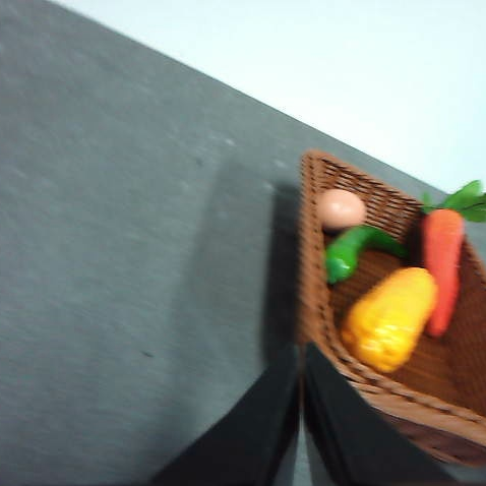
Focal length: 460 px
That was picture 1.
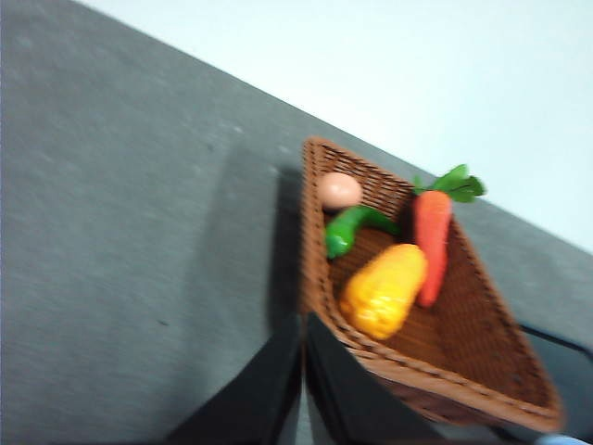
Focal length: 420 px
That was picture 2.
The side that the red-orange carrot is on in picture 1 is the right.
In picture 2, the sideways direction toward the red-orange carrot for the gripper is right.
